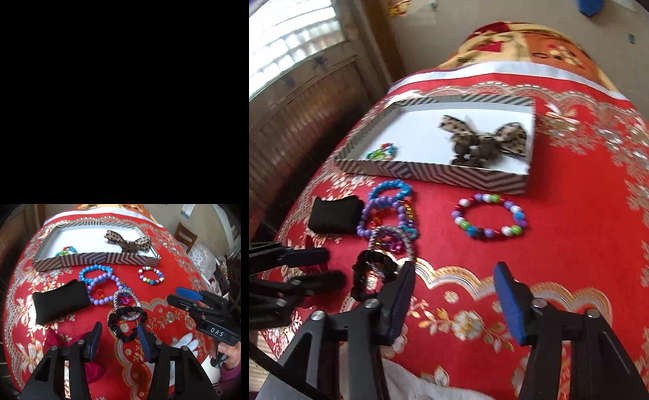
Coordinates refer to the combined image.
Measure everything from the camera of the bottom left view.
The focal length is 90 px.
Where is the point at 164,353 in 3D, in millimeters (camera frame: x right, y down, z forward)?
(36, 41, 60)

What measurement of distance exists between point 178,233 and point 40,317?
3.908 feet

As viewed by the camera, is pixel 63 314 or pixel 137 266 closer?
pixel 63 314

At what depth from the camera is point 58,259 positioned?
14.8 centimetres

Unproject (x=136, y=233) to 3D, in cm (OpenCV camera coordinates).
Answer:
(6.9, -27.9, 29.5)

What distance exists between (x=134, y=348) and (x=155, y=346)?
0.09 meters

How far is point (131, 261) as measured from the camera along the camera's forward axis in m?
0.21

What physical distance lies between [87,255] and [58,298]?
104 mm

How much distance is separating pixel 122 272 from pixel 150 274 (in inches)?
3.10

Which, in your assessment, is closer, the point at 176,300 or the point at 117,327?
the point at 176,300

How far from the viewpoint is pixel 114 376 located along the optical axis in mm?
120

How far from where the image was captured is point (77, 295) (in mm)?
136

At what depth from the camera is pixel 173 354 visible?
0.06 meters

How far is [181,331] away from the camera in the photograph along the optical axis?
7.25 inches

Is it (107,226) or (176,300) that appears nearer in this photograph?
(176,300)

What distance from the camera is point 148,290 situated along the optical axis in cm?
20.3

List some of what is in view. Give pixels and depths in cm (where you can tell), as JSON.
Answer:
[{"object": "wooden chair", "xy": [185, 236], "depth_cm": 69.6}, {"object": "silver hair tie", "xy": [127, 306]}, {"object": "small bead bracelet", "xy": [66, 250]}, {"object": "leopard bow", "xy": [127, 242], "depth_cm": 23.6}, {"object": "black scrunchie", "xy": [126, 323], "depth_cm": 16.2}, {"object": "dark red bow", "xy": [93, 369], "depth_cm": 9.9}]

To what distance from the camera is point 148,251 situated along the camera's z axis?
253 mm
